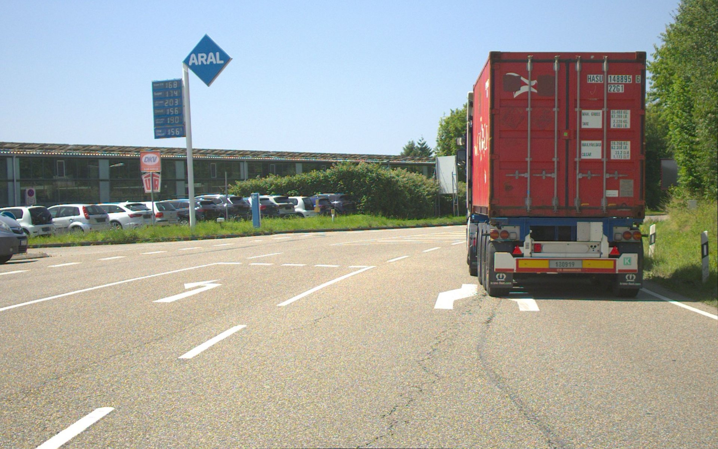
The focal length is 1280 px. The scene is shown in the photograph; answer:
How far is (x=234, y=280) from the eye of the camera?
23.7 metres

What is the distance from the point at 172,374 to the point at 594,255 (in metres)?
12.2

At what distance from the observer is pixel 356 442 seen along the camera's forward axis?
822 centimetres

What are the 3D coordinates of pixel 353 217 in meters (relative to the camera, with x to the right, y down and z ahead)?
(-0.14, -0.11, 65.63)

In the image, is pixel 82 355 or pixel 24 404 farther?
pixel 82 355

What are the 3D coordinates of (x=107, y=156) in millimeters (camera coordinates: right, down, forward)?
(-14295, -3630, 73510)

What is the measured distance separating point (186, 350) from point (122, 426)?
4.46 metres

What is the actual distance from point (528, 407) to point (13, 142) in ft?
202

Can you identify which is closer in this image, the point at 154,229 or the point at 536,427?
the point at 536,427

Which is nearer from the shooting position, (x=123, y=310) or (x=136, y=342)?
(x=136, y=342)

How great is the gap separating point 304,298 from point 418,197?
53.7 meters

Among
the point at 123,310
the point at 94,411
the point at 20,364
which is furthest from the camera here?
the point at 123,310

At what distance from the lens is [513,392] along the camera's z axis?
10.5 meters

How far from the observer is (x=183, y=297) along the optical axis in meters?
19.6

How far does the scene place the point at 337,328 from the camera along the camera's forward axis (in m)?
15.6

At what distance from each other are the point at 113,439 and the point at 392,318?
9.18m

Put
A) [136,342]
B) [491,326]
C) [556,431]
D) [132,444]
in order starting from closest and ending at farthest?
[132,444], [556,431], [136,342], [491,326]

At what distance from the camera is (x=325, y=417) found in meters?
9.20

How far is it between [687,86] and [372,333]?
37.9 metres

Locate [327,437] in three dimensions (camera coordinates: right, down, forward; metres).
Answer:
(-0.19, 1.41, 8.34)

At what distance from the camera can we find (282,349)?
13.2m

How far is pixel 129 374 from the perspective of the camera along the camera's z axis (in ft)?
37.0

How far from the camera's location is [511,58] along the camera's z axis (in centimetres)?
1946
